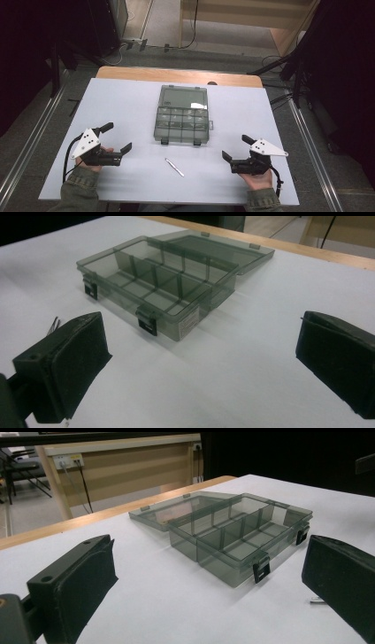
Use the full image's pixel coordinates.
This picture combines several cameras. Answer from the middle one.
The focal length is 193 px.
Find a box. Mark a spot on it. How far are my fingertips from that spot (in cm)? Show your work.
Where the fingertips would meet: pixel (202, 333), depth ≈ 11.2 cm
Box: pixel (159, 282), depth ≈ 28.1 cm
Ahead = object depth − fingertip depth = 28.1 − 11.2 = 16.9 cm
Right of the fingertips ≈ -4.9 cm
Down from the fingertips ≈ -6.4 cm
Total distance = √(ahead² + right² + down²) = √(16.9² + (-4.9)² + (-6.4)²) = 18.7 cm
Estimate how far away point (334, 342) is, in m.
0.068
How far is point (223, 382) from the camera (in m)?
0.179
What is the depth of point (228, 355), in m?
0.202
